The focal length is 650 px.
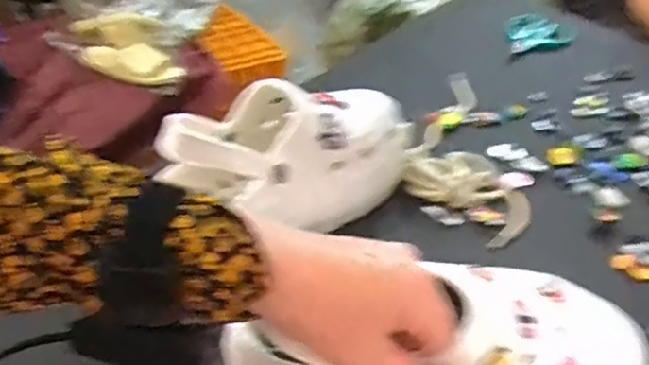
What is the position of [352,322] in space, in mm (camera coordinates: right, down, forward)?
(13, 66, 301)

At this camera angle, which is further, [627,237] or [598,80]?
[598,80]

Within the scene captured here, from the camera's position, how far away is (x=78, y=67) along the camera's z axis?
5.210 feet

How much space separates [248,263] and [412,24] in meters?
0.79

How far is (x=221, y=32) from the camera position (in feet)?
5.94

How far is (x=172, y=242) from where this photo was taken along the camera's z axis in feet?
0.93

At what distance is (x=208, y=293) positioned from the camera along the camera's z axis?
0.28 metres

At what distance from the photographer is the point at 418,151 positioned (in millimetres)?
687

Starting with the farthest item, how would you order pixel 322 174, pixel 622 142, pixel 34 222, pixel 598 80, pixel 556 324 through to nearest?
1. pixel 598 80
2. pixel 622 142
3. pixel 322 174
4. pixel 556 324
5. pixel 34 222

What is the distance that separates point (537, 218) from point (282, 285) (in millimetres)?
400

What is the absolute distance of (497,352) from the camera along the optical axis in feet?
1.14

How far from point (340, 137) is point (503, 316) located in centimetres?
23.6

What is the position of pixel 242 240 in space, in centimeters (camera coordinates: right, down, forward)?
(-3.5, 2.5, 28.0)

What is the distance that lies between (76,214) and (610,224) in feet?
1.67

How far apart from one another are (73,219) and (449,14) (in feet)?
2.77

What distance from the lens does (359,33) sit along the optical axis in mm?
1202

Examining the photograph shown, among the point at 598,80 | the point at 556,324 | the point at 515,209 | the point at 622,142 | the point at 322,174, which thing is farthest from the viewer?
the point at 598,80

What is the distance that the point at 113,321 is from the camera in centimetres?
31.2

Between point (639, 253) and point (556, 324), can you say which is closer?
point (556, 324)

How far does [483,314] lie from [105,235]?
0.20 meters

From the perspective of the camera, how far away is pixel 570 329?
380mm

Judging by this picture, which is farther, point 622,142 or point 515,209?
point 622,142

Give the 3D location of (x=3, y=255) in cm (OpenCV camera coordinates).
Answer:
(-13.9, 3.2, 28.1)
